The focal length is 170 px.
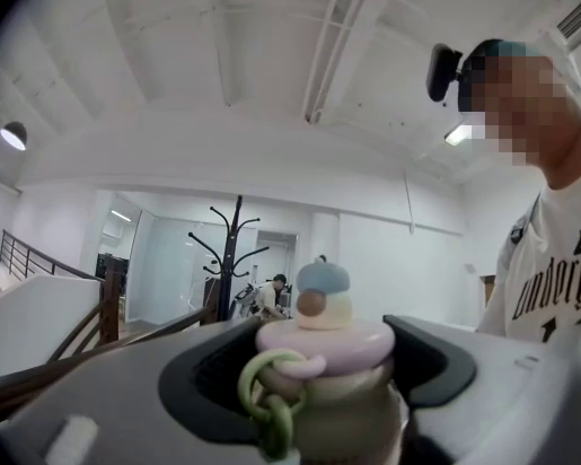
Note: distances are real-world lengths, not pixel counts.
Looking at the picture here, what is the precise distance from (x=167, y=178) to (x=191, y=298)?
2.620 metres

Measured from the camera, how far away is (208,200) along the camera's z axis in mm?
3769

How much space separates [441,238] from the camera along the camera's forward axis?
1.926 m

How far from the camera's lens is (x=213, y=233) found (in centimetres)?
369.9

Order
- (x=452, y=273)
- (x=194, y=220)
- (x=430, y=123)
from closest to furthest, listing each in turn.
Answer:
(x=430, y=123)
(x=452, y=273)
(x=194, y=220)

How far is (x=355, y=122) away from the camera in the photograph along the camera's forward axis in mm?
2032

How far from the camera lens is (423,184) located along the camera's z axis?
2070 millimetres

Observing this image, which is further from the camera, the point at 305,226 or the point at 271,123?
the point at 305,226

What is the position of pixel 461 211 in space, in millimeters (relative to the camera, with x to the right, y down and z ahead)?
(2921, -398, 2034)

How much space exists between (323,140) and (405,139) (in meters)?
1.260

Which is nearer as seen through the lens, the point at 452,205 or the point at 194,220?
the point at 452,205

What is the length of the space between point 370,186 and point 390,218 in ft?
1.575

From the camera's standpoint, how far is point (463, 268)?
185.7 cm

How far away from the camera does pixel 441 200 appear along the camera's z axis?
203.7cm

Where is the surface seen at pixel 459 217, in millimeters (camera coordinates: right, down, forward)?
(2798, -287, 1999)

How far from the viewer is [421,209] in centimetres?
195.3

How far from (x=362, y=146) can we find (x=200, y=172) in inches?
83.95

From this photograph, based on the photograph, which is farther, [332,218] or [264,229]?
[264,229]

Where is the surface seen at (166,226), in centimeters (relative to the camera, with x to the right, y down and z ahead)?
(-290.9, -15.8, 363.8)

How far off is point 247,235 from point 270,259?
138.1 cm

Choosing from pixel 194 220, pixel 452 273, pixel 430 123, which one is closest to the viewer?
pixel 430 123

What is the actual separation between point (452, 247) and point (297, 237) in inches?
118.00

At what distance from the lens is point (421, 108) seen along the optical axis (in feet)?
4.894
